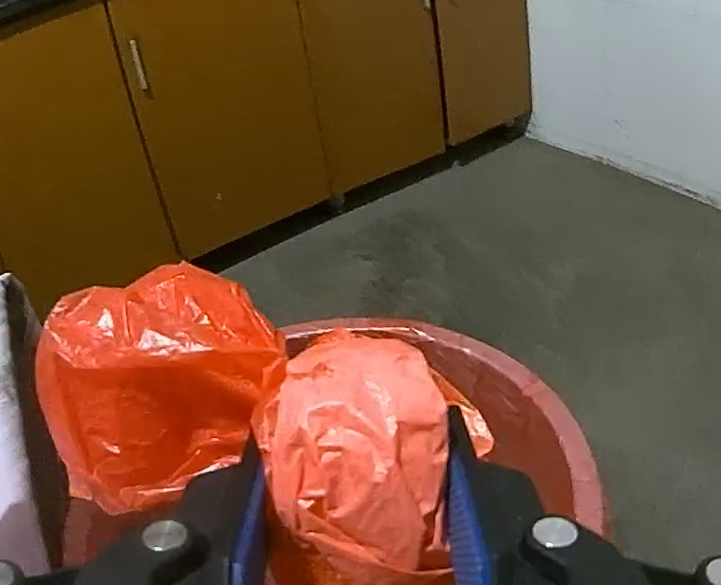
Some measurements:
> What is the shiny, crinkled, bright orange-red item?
A plastic bag
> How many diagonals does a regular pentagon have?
A regular pentagon has five diagonals.
> How far is pixel (544, 214) from me, looking through this camera, in cm?
Around 140.1 centimeters
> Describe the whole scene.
A gripper holds a crumpled, orange-pink plastic item over a round red tub, with more red plastic beside it. Behind the tub are a bare grey floor, a row of brown cupboards and a pale wall.
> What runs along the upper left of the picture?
Brown cabinets
> Please report the distance between the lens and the red basket located at (563, 452). In cm, please.
Around 27.6 centimeters
> Which is closest to the camera between pixel (67, 224) and pixel (643, 176)?
Pixel (67, 224)
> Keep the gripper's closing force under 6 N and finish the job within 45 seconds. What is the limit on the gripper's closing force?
6 N
